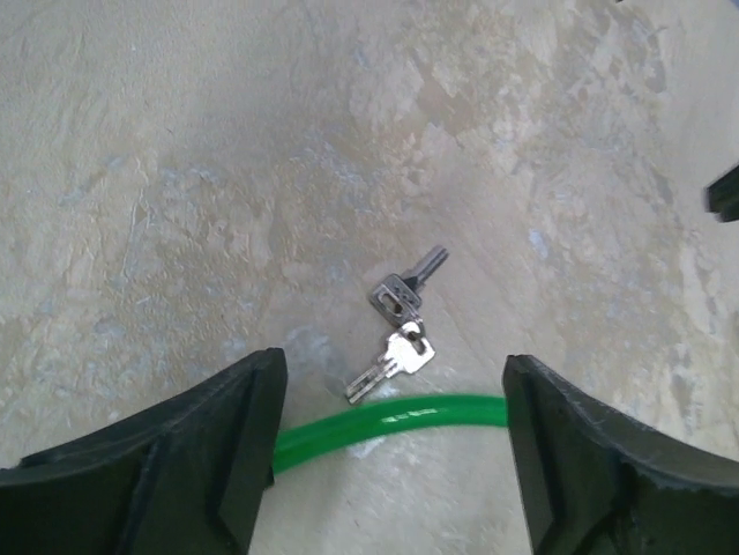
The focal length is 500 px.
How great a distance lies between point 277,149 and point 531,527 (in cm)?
16.1

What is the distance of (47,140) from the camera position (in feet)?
0.59

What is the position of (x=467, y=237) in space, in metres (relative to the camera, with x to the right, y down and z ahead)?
(0.044, -0.018, 0.223)

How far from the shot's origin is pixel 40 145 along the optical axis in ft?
0.59

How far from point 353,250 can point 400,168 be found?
44 millimetres

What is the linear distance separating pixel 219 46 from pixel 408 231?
4.14 inches

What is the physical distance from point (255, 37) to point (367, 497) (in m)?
0.19

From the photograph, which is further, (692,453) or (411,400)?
(411,400)

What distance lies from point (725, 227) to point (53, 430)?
0.34 meters

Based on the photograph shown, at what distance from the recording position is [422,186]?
220mm

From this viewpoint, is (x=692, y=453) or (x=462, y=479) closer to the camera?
(x=692, y=453)

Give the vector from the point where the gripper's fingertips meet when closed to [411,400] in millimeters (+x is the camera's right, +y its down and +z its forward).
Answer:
(9, 24, 49)

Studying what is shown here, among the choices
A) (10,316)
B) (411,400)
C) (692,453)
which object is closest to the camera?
(692,453)

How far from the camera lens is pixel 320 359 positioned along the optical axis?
0.635ft

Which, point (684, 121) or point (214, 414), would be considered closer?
point (214, 414)

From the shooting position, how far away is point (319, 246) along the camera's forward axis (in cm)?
20.1

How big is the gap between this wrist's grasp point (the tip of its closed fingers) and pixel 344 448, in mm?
60

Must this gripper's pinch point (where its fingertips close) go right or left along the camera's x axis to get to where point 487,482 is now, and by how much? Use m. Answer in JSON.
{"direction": "right", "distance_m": 0.042}

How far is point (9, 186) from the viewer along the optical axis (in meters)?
0.17

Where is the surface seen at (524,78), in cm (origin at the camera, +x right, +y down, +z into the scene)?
(8.0, -10.3, 25.0)

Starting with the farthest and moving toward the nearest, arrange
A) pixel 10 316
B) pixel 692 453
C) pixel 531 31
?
pixel 531 31
pixel 10 316
pixel 692 453

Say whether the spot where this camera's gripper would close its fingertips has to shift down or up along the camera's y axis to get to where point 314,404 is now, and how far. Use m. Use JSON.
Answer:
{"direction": "down", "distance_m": 0.022}

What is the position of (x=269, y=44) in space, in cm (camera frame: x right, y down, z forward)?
(-4.1, -9.6, 21.0)

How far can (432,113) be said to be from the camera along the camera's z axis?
229 millimetres

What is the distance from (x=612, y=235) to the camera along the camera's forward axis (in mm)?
250

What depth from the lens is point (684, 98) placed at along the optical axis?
0.29 metres

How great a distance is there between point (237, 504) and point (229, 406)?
0.076 feet
